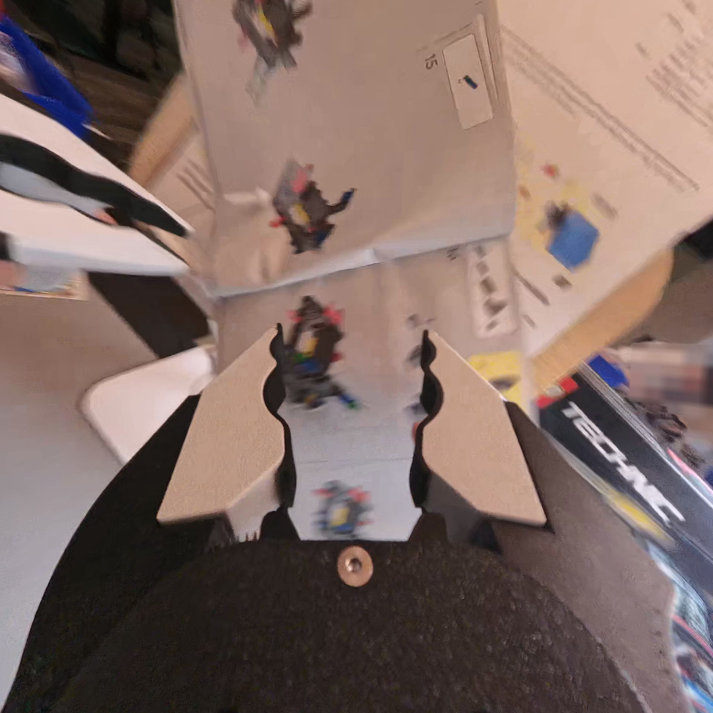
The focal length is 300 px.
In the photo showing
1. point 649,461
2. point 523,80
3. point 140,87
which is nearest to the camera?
point 523,80

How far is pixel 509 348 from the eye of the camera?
0.549ft

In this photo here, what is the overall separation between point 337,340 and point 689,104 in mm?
223

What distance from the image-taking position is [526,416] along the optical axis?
0.276 ft

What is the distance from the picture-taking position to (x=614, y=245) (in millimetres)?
166

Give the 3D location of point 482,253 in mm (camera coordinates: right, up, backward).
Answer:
(72, 59, -170)

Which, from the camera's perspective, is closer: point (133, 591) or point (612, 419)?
point (133, 591)

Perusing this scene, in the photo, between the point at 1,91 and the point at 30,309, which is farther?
the point at 30,309

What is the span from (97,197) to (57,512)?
0.749 ft

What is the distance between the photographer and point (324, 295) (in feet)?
0.613

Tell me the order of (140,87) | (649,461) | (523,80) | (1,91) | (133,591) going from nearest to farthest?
1. (133,591)
2. (1,91)
3. (523,80)
4. (649,461)
5. (140,87)

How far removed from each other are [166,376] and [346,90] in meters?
0.308

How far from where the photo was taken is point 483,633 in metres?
0.043

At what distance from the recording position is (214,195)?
20.5 cm

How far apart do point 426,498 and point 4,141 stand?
20.7cm

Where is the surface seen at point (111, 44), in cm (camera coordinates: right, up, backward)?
(-184.6, 236.0, -225.9)

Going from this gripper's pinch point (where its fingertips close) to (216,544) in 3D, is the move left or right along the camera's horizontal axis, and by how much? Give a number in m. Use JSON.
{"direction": "left", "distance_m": 0.027}

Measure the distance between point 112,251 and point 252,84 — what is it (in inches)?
5.61

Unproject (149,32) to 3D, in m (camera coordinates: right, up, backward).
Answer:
(-1.925, 3.007, -2.776)

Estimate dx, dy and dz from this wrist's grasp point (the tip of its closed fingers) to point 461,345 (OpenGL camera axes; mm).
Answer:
(60, -8, -20)

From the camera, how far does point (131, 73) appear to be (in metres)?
2.455

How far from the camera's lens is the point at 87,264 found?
5.22 inches

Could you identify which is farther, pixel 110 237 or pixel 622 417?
pixel 622 417

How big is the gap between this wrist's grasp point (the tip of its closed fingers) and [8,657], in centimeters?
28.0

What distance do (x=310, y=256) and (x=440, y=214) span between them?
3.13 inches

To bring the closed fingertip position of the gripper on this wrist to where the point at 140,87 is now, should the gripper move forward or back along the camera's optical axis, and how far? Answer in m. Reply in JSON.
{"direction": "forward", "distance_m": 2.258}

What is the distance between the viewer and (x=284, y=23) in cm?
17.5
